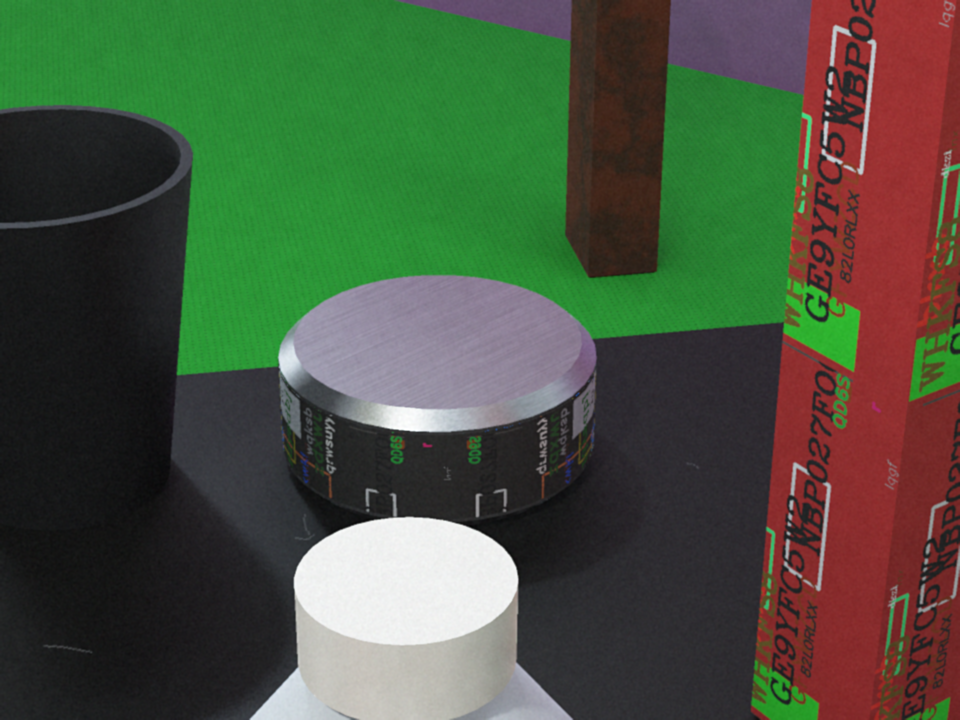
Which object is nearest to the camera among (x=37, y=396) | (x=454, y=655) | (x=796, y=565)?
(x=454, y=655)

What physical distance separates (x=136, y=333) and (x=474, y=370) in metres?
0.09

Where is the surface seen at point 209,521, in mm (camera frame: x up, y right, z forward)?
(-42, -70, 527)

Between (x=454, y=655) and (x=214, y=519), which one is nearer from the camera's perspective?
(x=454, y=655)

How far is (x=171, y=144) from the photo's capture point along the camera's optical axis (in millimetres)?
520

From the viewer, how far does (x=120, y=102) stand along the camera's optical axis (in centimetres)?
340.0

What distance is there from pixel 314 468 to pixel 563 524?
0.07 metres

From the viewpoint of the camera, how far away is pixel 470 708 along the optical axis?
26.8 cm

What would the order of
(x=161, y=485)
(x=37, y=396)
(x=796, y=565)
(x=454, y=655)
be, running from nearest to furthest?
(x=454, y=655)
(x=796, y=565)
(x=37, y=396)
(x=161, y=485)

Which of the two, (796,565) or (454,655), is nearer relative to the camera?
(454,655)

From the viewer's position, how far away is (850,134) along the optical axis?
380mm

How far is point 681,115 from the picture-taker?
3361 millimetres

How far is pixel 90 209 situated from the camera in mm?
545

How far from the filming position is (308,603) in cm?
26.8

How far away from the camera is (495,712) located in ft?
0.90

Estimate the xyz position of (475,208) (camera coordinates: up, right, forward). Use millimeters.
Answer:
(226, -7, 3026)

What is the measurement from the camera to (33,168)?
54.0cm

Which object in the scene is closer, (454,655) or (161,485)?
(454,655)

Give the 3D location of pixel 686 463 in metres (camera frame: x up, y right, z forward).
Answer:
(-0.028, 0.056, 0.554)

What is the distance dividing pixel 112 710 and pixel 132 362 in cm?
9.1

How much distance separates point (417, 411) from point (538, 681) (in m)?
0.08
